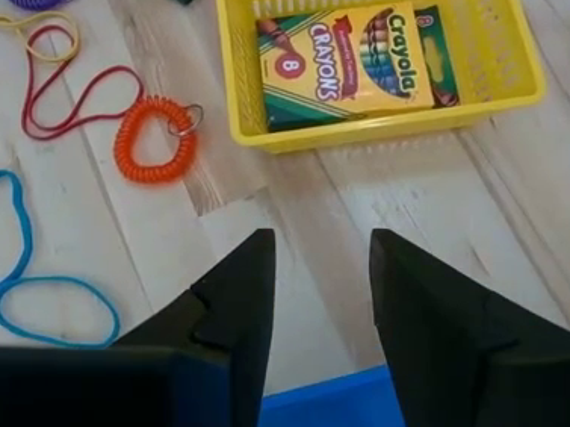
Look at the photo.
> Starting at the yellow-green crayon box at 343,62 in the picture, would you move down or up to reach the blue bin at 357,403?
Down.
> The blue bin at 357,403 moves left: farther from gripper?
No.
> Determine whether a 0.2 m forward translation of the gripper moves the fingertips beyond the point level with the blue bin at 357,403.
Yes.
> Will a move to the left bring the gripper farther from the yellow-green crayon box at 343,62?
Yes.
